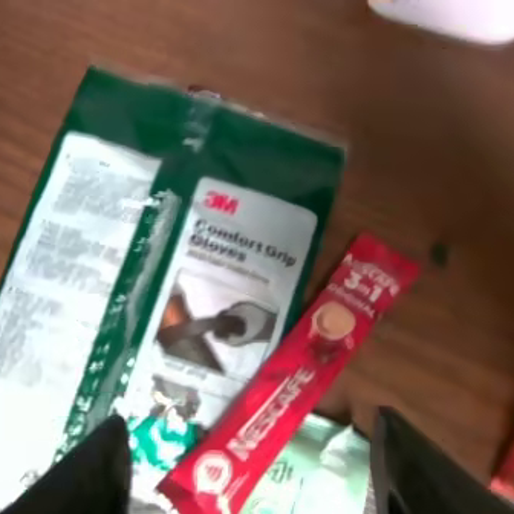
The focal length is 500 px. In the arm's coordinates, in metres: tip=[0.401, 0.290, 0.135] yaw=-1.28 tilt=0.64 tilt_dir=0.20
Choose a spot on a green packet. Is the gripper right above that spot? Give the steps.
Green packet: pixel (146, 305)
Spot straight below the gripper: (222, 412)
Gap right in the picture ≈ -0.035 m
Gap up in the picture ≈ 0.046 m
Picture right, in the arm's axes = (cos(yaw), sin(yaw)) = (cos(-1.28), sin(-1.28)) = (0.287, -0.958)
Picture up, in the arm's axes = (-sin(yaw), cos(yaw)) = (0.958, 0.287)
Move = gap right · picture right + gap up · picture up = -0.035 · (0.287, -0.958) + 0.046 · (0.958, 0.287) = (0.034, 0.047) m
New position = tip + move = (0.401, 0.290) + (0.034, 0.047) = (0.435, 0.337) m
Distance to move = √(0.034² + 0.047²) = 0.058 m
Lined up (within 0.02 m)? 0.058 ≥ 0.02, so no
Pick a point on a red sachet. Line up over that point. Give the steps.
Red sachet: pixel (207, 487)
Spot straight below the gripper: (222, 412)
Gap right in the picture ≈ -0.006 m
Gap up in the picture ≈ -0.028 m
Picture right, in the arm's axes = (cos(yaw), sin(yaw)) = (cos(-1.28), sin(-1.28)) = (0.287, -0.958)
Picture up, in the arm's axes = (-sin(yaw), cos(yaw)) = (0.958, 0.287)
Move = gap right · picture right + gap up · picture up = -0.006 · (0.287, -0.958) + (-0.028) · (0.958, 0.287) = (-0.029, -0.002) m
New position = tip + move = (0.401, 0.290) + (-0.029, -0.002) = (0.372, 0.288) m
Distance to move = √((-0.029)² + (-0.002)²) = 0.029 m
Already lined up (within 0.02 m)? 0.029 ≥ 0.02, so no
